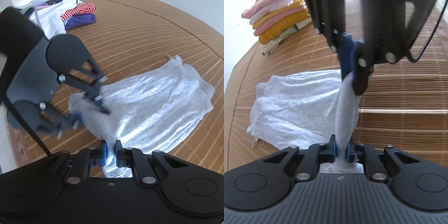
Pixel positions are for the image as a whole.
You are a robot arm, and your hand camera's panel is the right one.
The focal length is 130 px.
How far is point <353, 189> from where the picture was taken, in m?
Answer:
~0.053 m
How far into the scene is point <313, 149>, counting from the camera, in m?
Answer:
~0.097 m
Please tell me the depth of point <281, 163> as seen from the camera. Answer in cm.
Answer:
~7.3 cm
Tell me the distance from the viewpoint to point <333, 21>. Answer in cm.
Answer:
~6.8 cm
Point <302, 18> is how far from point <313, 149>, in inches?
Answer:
~17.3 in
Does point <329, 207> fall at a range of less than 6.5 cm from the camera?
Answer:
yes
